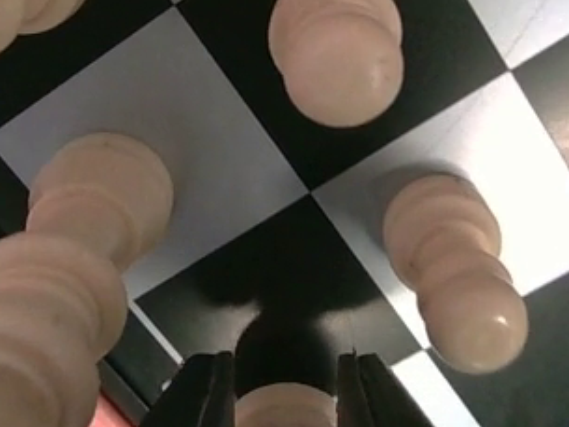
Query: What's the depth of the spot at [168, 69] in this frame?
A. 9.6 cm B. 18.7 cm
Result: A
Query: Please report the distance between the lens and the spot at [25, 96].
A. 20.5 cm B. 2.2 cm C. 4.6 cm D. 9.8 cm
Result: D
Query: What depth does the camera see the spot at [525, 219] at?
A. 19.7 cm B. 10.5 cm C. 5.6 cm D. 3.0 cm
Result: B
Query: which is deeper the spot at [359, 105] or the spot at [250, 215]
A. the spot at [359, 105] B. the spot at [250, 215]
Result: B
